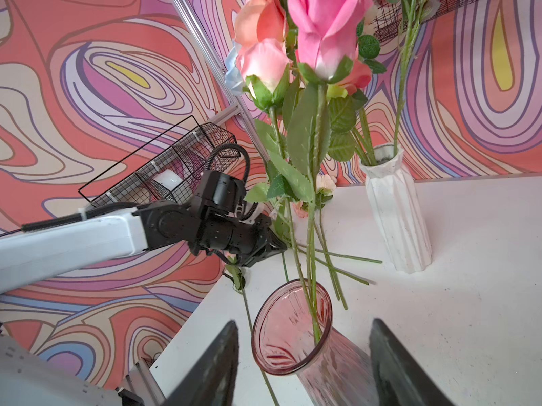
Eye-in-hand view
right or left: where does the pink flower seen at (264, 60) have to go to get to the white vase?
[a] left [b] right
[b] right
compared to the pink flower, is the white vase farther from or closer to the camera?
[a] closer [b] farther
[b] farther
Toward the pink flower in the image: is the white vase moved up or down?
[a] up [b] down
[a] up
